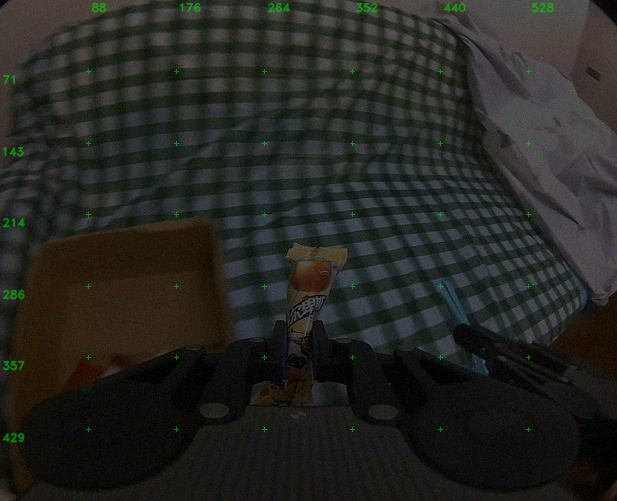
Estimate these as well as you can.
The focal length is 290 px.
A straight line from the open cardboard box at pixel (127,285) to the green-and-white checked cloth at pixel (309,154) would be 45.1 cm long.
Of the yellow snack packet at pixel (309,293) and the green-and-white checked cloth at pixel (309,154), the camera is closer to the yellow snack packet.
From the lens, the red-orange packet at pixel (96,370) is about 28.7 cm away.
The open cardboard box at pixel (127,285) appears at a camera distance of 38.8 cm.
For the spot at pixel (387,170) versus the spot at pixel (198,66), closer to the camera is the spot at pixel (198,66).
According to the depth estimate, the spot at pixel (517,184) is 68.6 cm from the camera.
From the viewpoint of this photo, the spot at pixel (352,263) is 50.4 cm away.
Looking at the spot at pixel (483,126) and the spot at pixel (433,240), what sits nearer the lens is the spot at pixel (433,240).
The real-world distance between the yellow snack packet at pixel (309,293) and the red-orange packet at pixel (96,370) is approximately 33.1 cm.
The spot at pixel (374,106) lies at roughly 61.2 cm from the camera.
